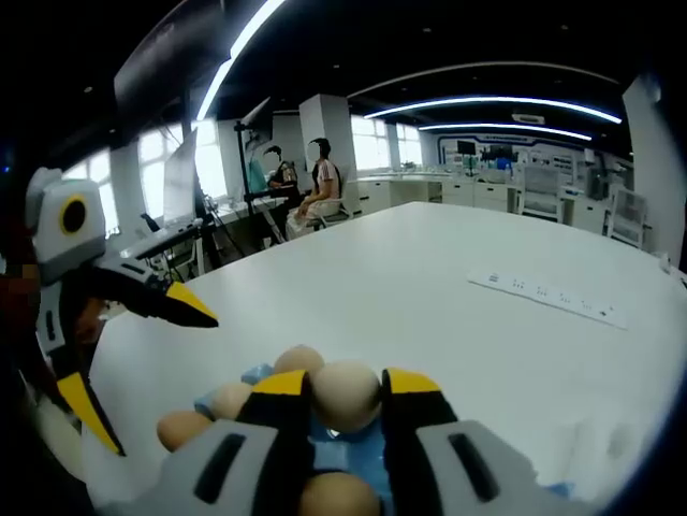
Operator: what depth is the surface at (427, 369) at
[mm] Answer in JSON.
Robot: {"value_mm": 179}
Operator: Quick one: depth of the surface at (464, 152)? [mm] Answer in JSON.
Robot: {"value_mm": 4304}
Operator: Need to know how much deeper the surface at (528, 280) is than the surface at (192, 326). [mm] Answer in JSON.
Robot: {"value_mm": 136}
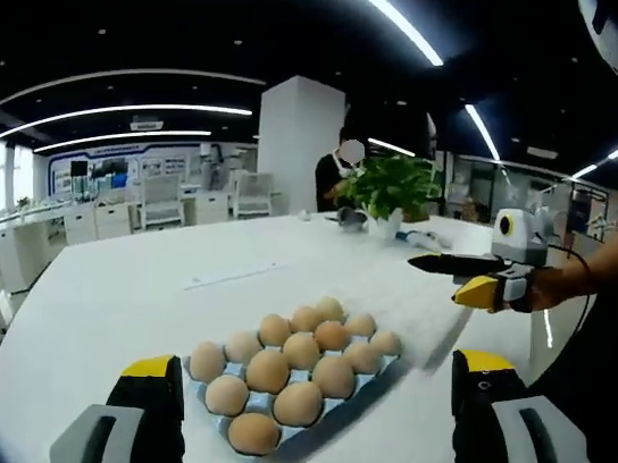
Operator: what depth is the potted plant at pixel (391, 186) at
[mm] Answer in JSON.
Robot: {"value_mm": 817}
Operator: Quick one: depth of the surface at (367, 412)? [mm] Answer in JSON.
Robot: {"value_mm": 196}
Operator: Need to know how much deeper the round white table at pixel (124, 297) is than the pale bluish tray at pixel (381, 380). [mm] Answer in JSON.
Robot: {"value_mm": 129}
